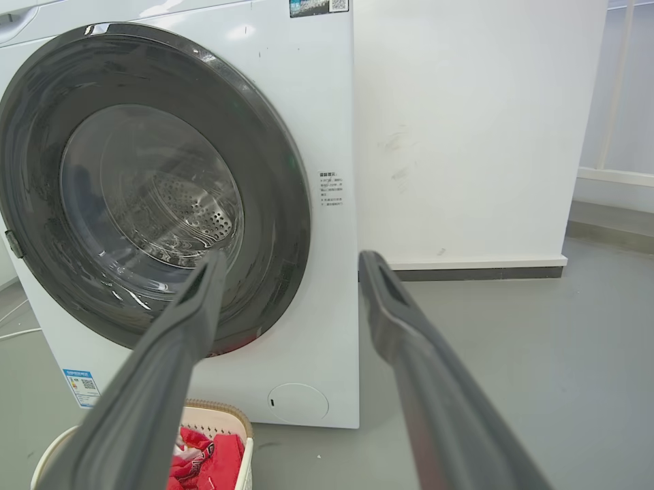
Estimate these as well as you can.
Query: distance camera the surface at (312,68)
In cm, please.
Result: It's about 39.8 centimetres away.
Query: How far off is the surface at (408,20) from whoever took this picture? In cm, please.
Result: Around 88.2 centimetres.
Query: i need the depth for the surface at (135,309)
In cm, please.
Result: Close to 52.2 centimetres.
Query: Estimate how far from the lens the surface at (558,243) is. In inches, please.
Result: About 44.0 inches.
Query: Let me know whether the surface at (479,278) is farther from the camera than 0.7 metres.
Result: yep
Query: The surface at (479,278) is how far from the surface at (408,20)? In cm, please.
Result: Estimated: 80.5 centimetres.
